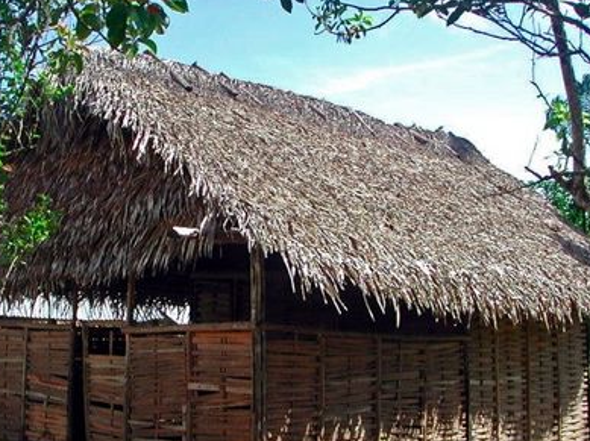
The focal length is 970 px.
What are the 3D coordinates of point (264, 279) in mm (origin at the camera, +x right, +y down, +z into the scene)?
(-303, 590, 9624)

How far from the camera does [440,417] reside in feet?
38.0

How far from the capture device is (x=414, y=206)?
12.1 metres

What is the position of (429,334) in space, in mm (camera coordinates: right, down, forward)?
(1648, 1389, 11763)

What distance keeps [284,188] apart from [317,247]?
114cm

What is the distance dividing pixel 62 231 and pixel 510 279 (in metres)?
5.25

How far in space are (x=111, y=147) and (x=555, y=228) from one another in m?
7.49

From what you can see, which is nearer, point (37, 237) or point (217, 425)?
point (37, 237)

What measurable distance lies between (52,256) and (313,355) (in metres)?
3.10

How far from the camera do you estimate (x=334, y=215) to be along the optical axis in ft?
33.5

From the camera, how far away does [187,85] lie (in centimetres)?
1199

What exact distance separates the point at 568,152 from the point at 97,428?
7.15 m

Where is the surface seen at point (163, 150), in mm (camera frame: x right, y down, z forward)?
(-1328, -700, 9759)

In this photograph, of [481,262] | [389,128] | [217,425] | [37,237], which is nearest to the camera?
[37,237]

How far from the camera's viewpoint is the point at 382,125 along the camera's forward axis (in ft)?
49.9

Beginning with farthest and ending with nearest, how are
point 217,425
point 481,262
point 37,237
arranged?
point 481,262
point 217,425
point 37,237

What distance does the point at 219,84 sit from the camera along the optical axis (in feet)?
41.8

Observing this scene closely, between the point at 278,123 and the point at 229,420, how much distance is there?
447 cm

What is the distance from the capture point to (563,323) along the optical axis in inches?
509

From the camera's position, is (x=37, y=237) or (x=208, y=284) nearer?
(x=37, y=237)

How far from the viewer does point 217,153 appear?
33.1ft

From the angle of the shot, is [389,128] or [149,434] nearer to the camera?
[149,434]

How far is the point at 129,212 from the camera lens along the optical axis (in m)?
10.1
